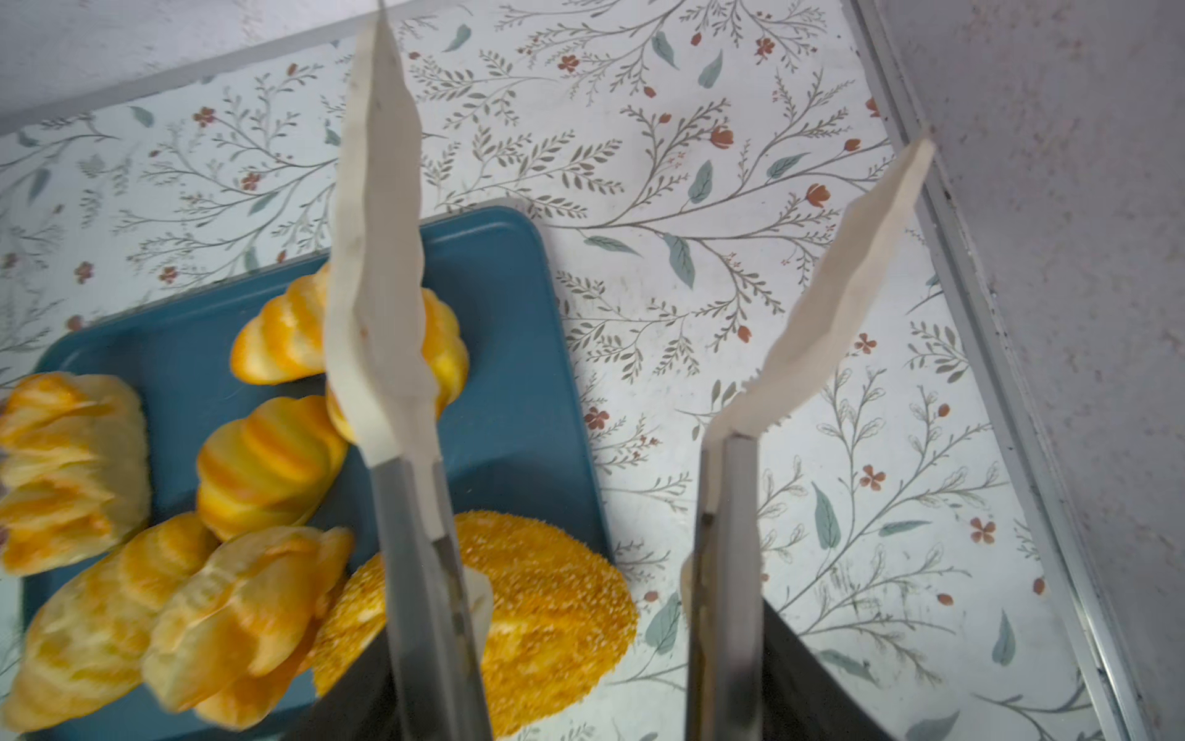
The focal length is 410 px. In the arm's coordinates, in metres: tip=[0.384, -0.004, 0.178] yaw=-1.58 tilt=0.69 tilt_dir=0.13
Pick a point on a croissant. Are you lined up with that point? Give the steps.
Croissant: at (105, 646)
Where the gripper would land if it went straight down: (615, 509)
Error right in the image ~ -0.277 m
Error up in the image ~ -0.063 m
Image right, in the arm's axes = (cos(yaw), sin(yaw)) = (cos(-1.58), sin(-1.58)) = (-0.009, -1.000)
Image up, in the arm's axes = (-sin(yaw), cos(yaw)) = (1.000, -0.009)
Move = error right * image right + error up * image up = -0.277 * (-0.009, -1.000) + (-0.063) * (1.000, -0.009) = (-0.061, 0.278) m
Target = tip + move = (0.384, -0.004) + (-0.061, 0.278) = (0.323, 0.274) m
Distance to move = sqrt((-0.061)**2 + 0.278**2) = 0.285 m
Lined up (within 0.02 m)? 0.285 >= 0.02, so no
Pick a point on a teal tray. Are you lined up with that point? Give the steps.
Teal tray: at (512, 428)
Where the gripper would land if it went straight down: (615, 509)
Error right in the image ~ -0.063 m
Error up in the image ~ 0.046 m
Image right, in the arm's axes = (cos(yaw), sin(yaw)) = (cos(-1.58), sin(-1.58)) = (-0.009, -1.000)
Image up, in the arm's axes = (-sin(yaw), cos(yaw)) = (1.000, -0.009)
Move = error right * image right + error up * image up = -0.063 * (-0.009, -1.000) + 0.046 * (1.000, -0.009) = (0.047, 0.063) m
Target = tip + move = (0.384, -0.004) + (0.047, 0.063) = (0.431, 0.059) m
Distance to move = sqrt(0.047**2 + 0.063**2) = 0.079 m
Lined up (within 0.02 m)? 0.079 >= 0.02, so no
